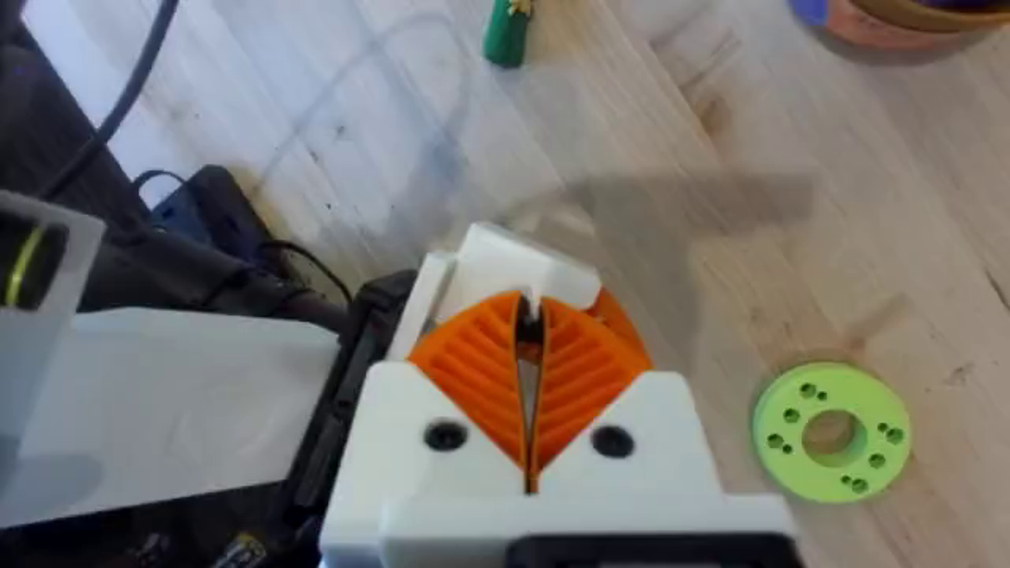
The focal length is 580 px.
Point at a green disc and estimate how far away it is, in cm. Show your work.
Position in the image: (843, 475)
Edge pixels: (777, 379), (885, 487)
Size in pixels = √((885 - 777)² + (487 - 379)²) = 153 px
Physical size ≈ 9.1 cm
Depth = focal length × physical size / size in pixels = 580 × 9.1 / 153 = 34.5 cm
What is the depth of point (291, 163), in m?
0.408
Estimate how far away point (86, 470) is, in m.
0.148
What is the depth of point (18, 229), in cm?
11.6
